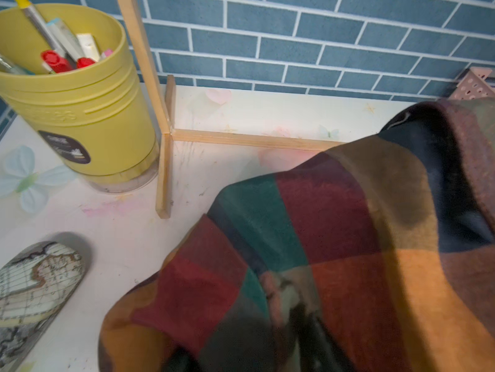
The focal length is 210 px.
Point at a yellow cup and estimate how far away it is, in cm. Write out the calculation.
Location: (84, 107)
Opposite edges: (32, 127), (125, 36)
Apparent size = sqrt((125 - 32)^2 + (127 - 36)^2) = 130 px
Real size: about 11.2 cm
Depth = focal length * real size / apparent size = 210 * 11.2 / 130 = 18.1 cm
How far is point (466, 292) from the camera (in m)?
0.077
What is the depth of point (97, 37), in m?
0.221
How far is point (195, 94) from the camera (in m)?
0.400
